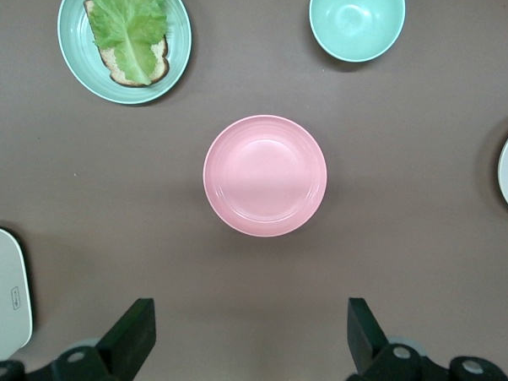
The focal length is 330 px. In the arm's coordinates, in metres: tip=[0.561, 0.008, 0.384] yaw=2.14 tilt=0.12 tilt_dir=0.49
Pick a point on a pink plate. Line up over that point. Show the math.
Pink plate: at (265, 176)
Going straight down, the gripper lands at: (268, 171)
Error right in the picture ≈ -0.005 m
Error up in the picture ≈ -0.008 m
Picture right, in the arm's axes = (cos(yaw), sin(yaw)) = (cos(2.14), sin(2.14)) = (-0.539, 0.842)
Picture up, in the arm's axes = (-sin(yaw), cos(yaw)) = (-0.842, -0.539)
Move = error right · picture right + error up · picture up = -0.005 · (-0.539, 0.842) + (-0.008) · (-0.842, -0.539) = (0.009, 0.000) m
New position = tip + move = (0.561, 0.008) + (0.009, 0.000) = (0.570, 0.008) m
Distance to move = √(0.009² + 0.000²) = 0.009 m
Lined up already (within 0.02 m)? 0.009 < 0.02, so yes
